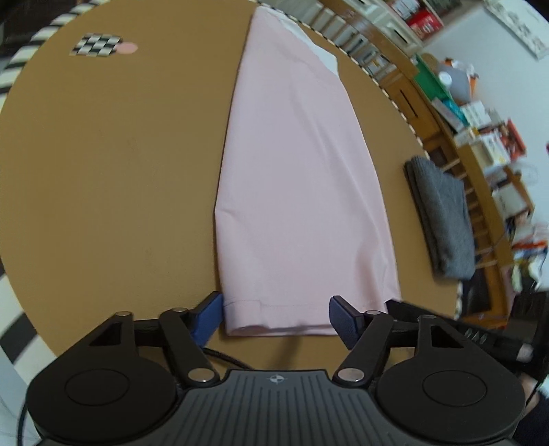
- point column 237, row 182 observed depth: 20 cm
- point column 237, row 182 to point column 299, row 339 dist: 13 cm
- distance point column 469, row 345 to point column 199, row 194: 18 cm
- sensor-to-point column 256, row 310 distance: 17 cm
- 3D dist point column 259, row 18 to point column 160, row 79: 33 cm
